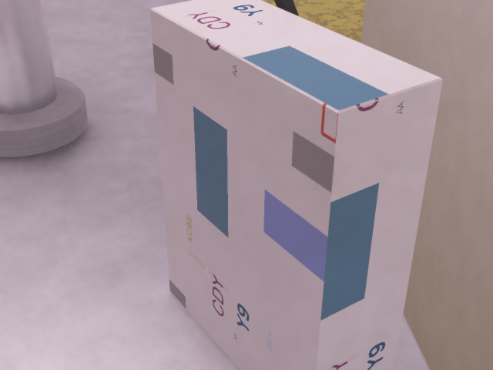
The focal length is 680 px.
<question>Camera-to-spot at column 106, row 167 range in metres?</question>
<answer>About 0.628 m</answer>
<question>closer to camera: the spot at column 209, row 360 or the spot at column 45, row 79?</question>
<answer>The spot at column 209, row 360</answer>
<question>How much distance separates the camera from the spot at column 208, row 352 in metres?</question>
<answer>About 0.434 m</answer>
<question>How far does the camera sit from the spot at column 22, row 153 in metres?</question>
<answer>About 0.636 m</answer>
